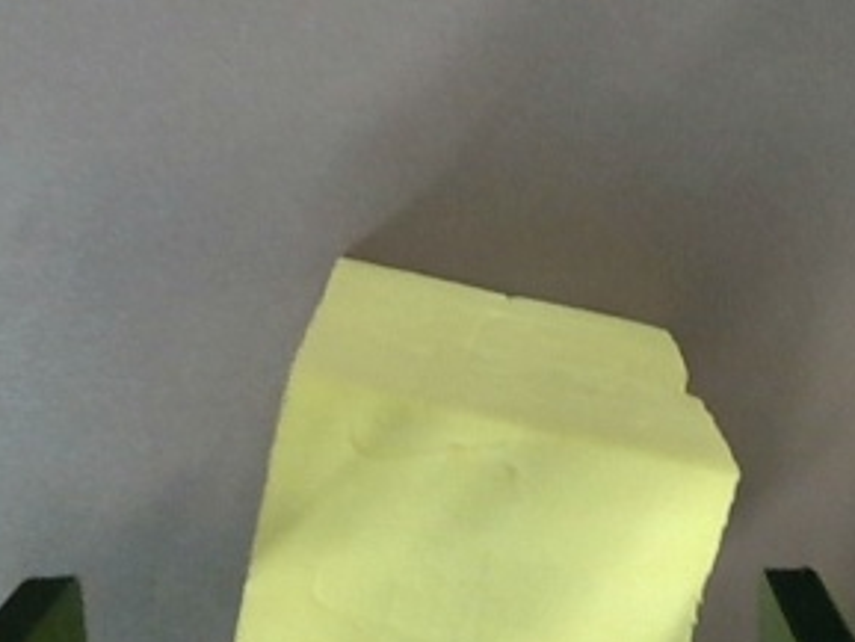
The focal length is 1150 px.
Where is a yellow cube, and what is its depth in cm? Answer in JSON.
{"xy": [498, 489], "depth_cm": 14.4}
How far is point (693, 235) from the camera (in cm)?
20.6
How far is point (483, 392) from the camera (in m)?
0.153
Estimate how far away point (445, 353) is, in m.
0.165
